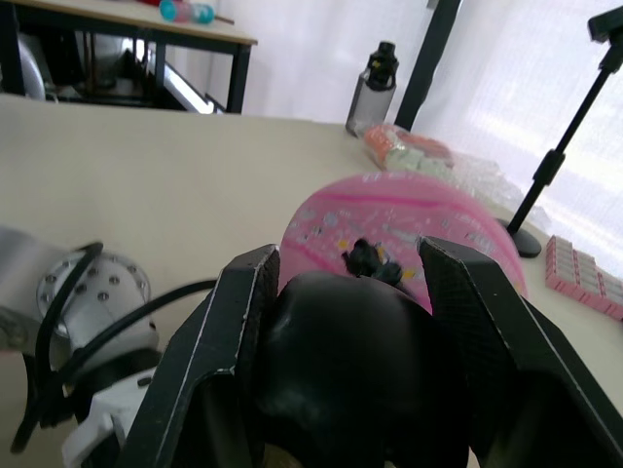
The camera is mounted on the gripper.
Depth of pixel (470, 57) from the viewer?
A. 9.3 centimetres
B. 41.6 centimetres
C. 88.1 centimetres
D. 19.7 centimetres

C.

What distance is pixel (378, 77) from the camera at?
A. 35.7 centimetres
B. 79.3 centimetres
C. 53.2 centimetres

B.

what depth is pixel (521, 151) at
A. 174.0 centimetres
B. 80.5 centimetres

B.

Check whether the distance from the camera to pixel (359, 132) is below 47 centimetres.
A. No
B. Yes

A.

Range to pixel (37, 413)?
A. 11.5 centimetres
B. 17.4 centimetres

B.

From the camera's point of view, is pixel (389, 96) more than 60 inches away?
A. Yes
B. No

B.

